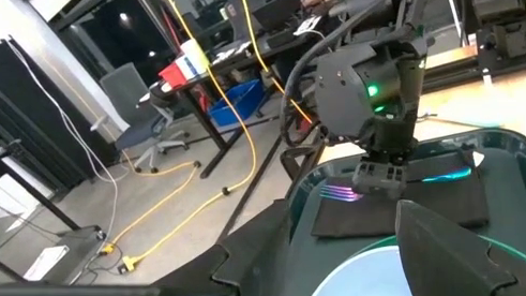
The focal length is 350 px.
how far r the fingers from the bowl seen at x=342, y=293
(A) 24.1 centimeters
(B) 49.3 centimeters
A
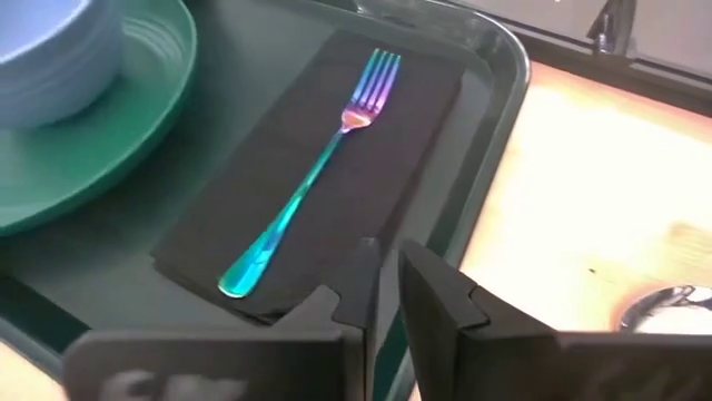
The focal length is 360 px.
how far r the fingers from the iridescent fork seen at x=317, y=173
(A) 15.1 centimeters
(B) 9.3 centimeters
A
